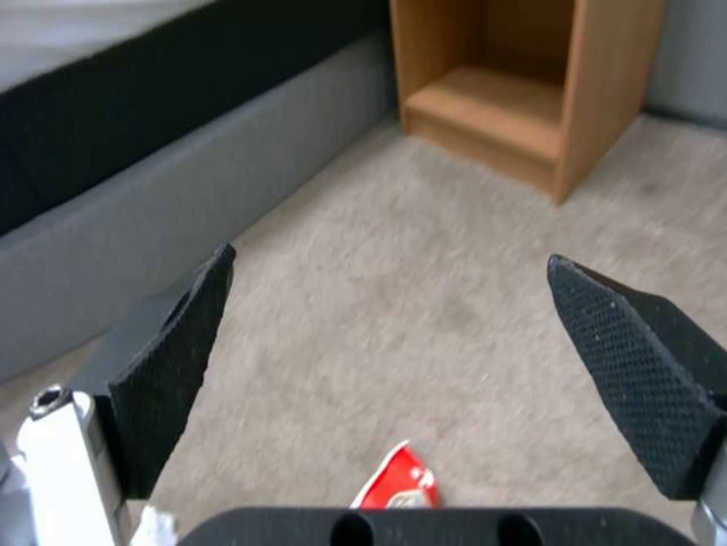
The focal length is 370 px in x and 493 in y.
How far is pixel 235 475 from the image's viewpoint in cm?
42.3

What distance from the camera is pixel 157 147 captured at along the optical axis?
0.609 metres

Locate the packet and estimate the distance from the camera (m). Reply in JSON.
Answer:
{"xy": [397, 489], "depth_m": 0.365}

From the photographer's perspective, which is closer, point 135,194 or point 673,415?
point 673,415

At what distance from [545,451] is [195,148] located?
2.031ft

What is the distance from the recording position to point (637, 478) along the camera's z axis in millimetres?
337

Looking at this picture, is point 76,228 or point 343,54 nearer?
point 76,228

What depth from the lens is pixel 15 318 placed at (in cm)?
56.9

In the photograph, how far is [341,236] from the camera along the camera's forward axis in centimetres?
67.5

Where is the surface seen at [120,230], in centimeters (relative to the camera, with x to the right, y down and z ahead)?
(-40.1, -5.1, 59.8)

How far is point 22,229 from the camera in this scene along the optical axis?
1.767ft

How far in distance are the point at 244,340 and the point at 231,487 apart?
0.189 m

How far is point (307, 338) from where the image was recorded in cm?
53.7

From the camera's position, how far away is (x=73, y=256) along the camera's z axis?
57.3 centimetres

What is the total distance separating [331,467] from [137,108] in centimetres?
50.5

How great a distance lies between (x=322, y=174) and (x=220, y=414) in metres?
0.459

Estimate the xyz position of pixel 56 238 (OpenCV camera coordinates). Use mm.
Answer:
(-468, -38, 550)

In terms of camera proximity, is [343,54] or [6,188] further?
[343,54]
